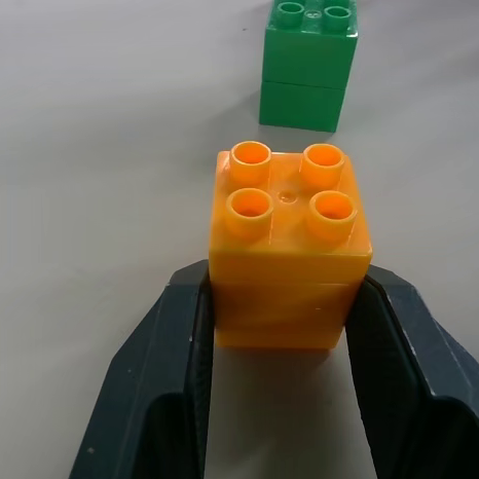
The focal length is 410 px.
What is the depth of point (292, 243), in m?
0.078
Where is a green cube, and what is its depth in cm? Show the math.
Pixel: (309, 43)
Endpoints: (265, 39), (356, 45)
Apparent size = √((356 − 265)² + (45 − 39)²) = 91 px
Actual size ≈ 3.1 cm
Distance from the camera = focal length × actual size ÷ apparent size = 410 × 3.1 ÷ 91 = 14.0 cm
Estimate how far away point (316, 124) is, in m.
0.163
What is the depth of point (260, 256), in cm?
7.7
